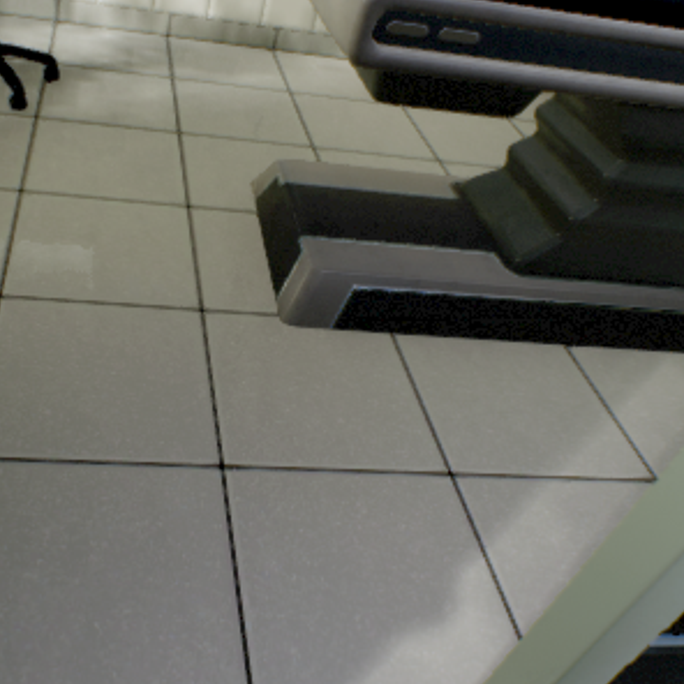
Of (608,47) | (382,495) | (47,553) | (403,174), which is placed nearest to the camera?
(47,553)

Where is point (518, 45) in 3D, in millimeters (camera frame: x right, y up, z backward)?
(361, 636, -1642)

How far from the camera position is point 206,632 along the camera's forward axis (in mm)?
1229

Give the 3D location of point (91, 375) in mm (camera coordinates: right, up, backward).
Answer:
(-561, -74, -1572)

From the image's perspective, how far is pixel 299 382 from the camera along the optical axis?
175cm

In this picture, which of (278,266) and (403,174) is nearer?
(278,266)

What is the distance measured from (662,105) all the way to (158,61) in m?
2.04

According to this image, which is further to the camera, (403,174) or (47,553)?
(403,174)

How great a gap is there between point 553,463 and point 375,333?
0.51 meters

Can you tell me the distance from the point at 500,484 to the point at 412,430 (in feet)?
0.69

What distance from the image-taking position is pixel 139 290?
1841 millimetres

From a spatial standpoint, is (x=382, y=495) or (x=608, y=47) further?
(x=608, y=47)

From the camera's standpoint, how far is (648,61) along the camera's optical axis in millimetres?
1748

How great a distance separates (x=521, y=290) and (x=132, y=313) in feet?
3.38

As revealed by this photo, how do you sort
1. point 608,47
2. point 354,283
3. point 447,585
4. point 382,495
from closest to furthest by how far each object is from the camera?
point 447,585 < point 382,495 < point 608,47 < point 354,283

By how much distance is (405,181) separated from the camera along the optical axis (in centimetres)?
239

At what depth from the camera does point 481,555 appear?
153 centimetres

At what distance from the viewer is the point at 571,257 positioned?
2158mm

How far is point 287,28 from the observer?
3.40 metres

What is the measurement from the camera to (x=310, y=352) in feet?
6.05

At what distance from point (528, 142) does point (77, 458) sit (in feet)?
5.42

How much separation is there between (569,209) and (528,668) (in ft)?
4.60

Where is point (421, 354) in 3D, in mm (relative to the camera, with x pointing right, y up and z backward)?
(185, -28, -1962)
